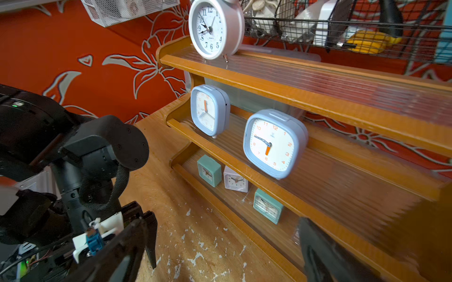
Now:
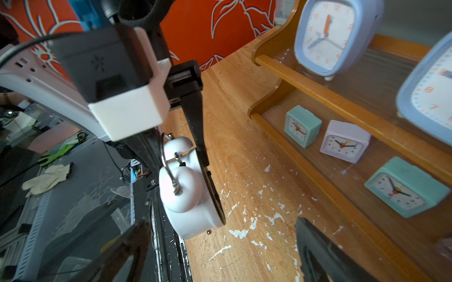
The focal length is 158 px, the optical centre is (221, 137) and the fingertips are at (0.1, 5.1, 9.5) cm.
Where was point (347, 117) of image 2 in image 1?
[224, 163]
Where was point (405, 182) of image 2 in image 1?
[267, 199]
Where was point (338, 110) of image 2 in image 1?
[219, 158]
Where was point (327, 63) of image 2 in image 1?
[211, 127]
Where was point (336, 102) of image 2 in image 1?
[218, 153]
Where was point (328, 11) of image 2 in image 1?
[204, 98]
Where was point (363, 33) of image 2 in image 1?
[221, 113]
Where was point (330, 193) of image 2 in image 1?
[234, 221]
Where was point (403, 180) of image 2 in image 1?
[266, 198]
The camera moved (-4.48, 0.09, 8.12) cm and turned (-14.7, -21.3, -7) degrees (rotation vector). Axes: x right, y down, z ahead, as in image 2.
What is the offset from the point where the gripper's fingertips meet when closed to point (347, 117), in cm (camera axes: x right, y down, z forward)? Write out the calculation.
Match in image 1: (224, 163)
Lens distortion: small
Without the rotation = (224, 163) rotated by (14.7, 21.3, 7) degrees = (285, 126)
Disparity in x = 285 - 347 = -62 px
Pixels from centre = 285 - 221 = 64 px
Depth = (focal length × move right - pixels from centre × move ahead) / disparity = (158 × (-4.48) - 64 × 8.12) / (-62) = (-707.84 - 519.68) / (-62) = -1227.52 / (-62) = 19.8 cm
Right of the camera ≈ 15.9 cm
Down from the camera ≈ -2.3 cm
Offset = (right, down, depth) - fingertips = (15.9, -2.3, 19.8) - (0.1, 5.1, 9.5) = (15.8, -7.4, 10.3) cm
If I closed now, would that point be between the fingertips? no
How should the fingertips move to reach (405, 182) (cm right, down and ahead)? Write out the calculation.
Match in image 1: (267, 199)
Lens distortion: small
Without the rotation = (267, 199) rotated by (14.7, 21.3, 7) degrees = (328, 172)
Disparity in x = 328 - 405 = -77 px
Pixels from centre = 328 - 221 = 107 px
Depth = (focal length × move right - pixels from centre × move ahead) / disparity = (158 × (-4.48) - 107 × 8.12) / (-77) = (-707.84 - 868.84) / (-77) = -1576.68 / (-77) = 20.5 cm
Right of the camera ≈ 23.9 cm
Down from the camera ≈ 5.4 cm
Offset = (right, down, depth) - fingertips = (23.9, 5.4, 20.5) - (0.1, 5.1, 9.5) = (23.8, 0.3, 11.0) cm
If I closed now, would that point be between the fingertips? no
